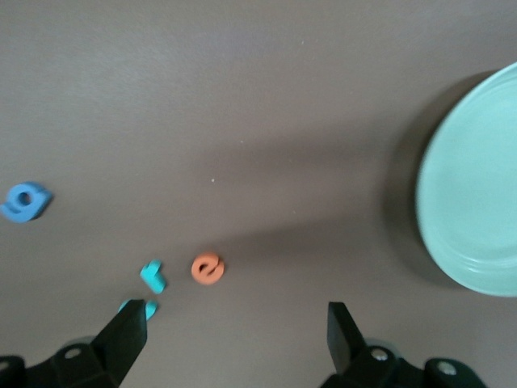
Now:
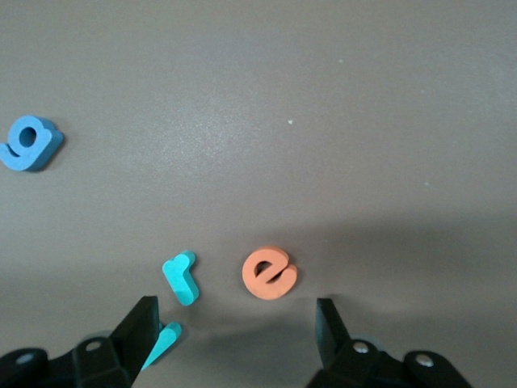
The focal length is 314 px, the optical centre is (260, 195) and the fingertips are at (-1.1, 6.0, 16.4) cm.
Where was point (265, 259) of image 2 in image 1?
[204, 262]
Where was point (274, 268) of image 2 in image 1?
[210, 267]
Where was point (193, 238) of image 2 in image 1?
[158, 250]
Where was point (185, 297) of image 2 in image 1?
[157, 288]
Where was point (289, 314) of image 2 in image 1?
[221, 290]
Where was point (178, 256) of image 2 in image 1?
[149, 265]
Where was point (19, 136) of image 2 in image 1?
[18, 198]
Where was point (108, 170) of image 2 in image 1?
[90, 214]
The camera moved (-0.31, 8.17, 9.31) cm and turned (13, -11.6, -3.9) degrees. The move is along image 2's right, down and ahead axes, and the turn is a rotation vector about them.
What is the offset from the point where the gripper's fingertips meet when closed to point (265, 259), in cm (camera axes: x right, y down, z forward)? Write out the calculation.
Match in image 1: (204, 262)
Lens distortion: small
Without the rotation = (204, 262) rotated by (-13, 11.6, 3.9) degrees = (259, 338)
Shift in y = 338 - 259 = 79 px
Pixels from centre = 338 - 195 = 143 px
Depth = (focal length * move down - pixels from centre * move ahead) / shift = (314 * 8.17 - 143 * 9.31) / 79 = (2565.38 - 1331.33) / 79 = 1234.05 / 79 = 15.6 cm
Right of the camera = (x - centre x) * depth / focal length = (265 - 260) * 15.6 / 314 = 0.2 cm
Down from the camera = (y - centre y) * depth / focal length = (259 - 195) * 15.6 / 314 = 3.2 cm
From the fingertips = (right, down, depth) - fingertips = (0.2, 3.2, 15.6) - (-1.1, 6.0, 16.4) = (1.3, -2.8, -0.8) cm
If I closed now, would that point be between the fingertips? no
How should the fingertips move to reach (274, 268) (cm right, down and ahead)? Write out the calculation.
Match in image 1: (210, 267)
Lens distortion: small
Without the rotation = (210, 267) rotated by (-13, 11.6, 3.9) degrees = (265, 344)
Shift in y = 344 - 268 = 76 px
Pixels from centre = 344 - 195 = 149 px
Depth = (focal length * move down - pixels from centre * move ahead) / shift = (314 * 8.17 - 149 * 9.31) / 76 = (2565.38 - 1387.19) / 76 = 1178.19 / 76 = 15.5 cm
Right of the camera = (x - centre x) * depth / focal length = (274 - 260) * 15.5 / 314 = 0.7 cm
Down from the camera = (y - centre y) * depth / focal length = (268 - 195) * 15.5 / 314 = 3.6 cm
From the fingertips = (right, down, depth) - fingertips = (0.7, 3.6, 15.5) - (-1.1, 6.0, 16.4) = (1.8, -2.4, -0.9) cm
If I closed now, would that point be between the fingertips? no
